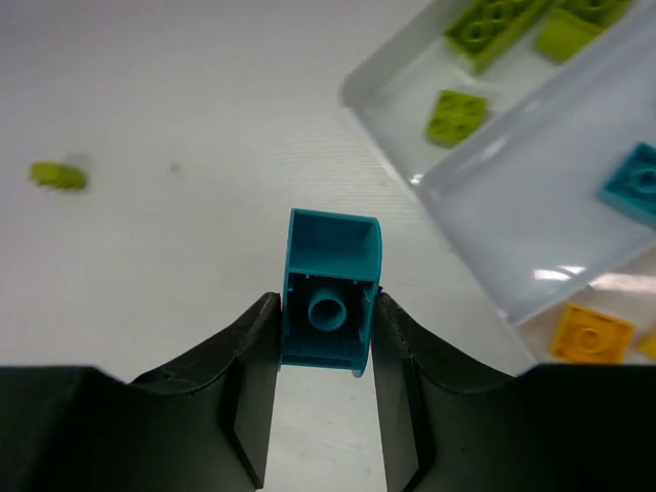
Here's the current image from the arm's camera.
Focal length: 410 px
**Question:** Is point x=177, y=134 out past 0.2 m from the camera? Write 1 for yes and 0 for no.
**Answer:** 1

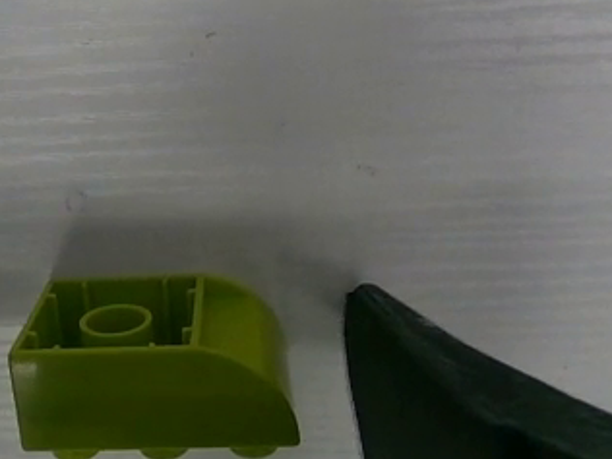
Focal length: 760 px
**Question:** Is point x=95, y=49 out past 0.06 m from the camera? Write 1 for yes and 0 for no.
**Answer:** 1

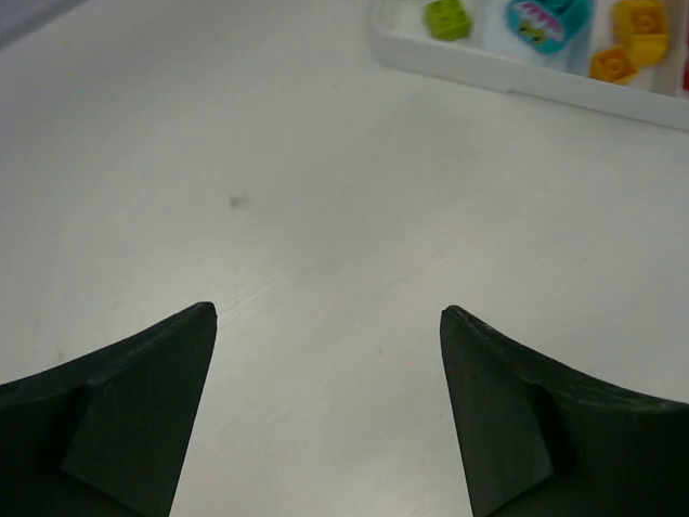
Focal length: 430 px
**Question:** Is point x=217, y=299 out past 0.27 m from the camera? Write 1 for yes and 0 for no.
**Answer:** 1

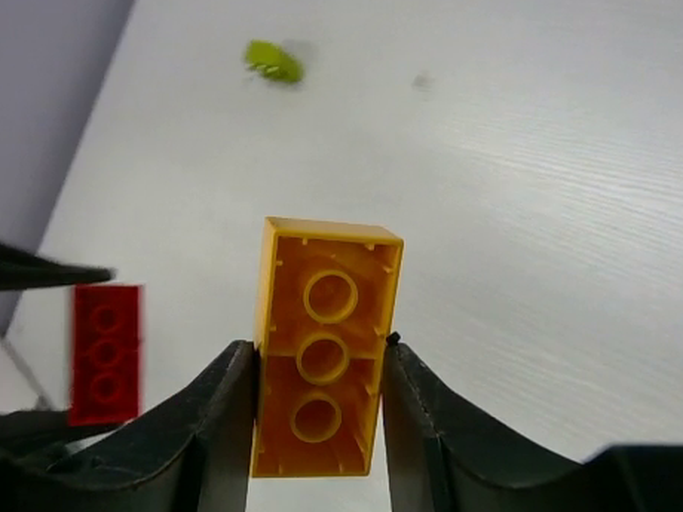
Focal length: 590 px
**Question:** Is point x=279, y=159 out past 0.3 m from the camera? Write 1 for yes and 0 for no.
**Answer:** 1

